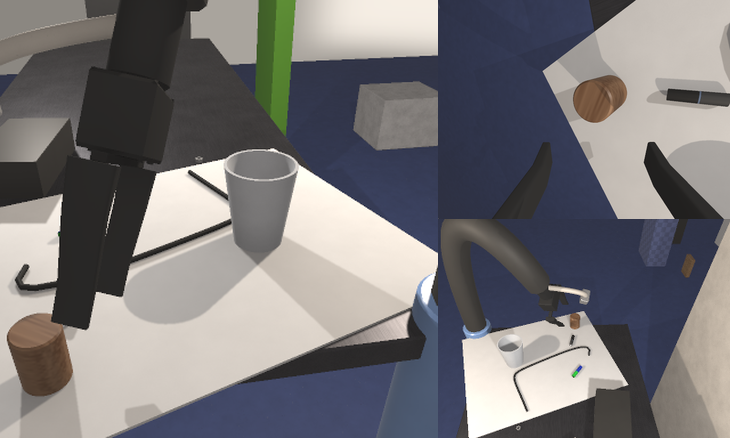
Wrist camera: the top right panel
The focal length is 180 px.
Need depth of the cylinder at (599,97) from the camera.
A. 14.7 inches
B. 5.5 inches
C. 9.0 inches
B
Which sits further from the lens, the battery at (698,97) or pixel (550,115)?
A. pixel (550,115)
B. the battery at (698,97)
A
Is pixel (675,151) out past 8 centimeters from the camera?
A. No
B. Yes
B
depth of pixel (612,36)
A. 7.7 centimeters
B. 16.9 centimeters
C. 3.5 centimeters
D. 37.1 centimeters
B
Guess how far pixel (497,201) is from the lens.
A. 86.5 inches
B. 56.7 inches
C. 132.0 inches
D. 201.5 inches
A
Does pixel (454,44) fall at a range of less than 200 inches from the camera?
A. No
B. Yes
B
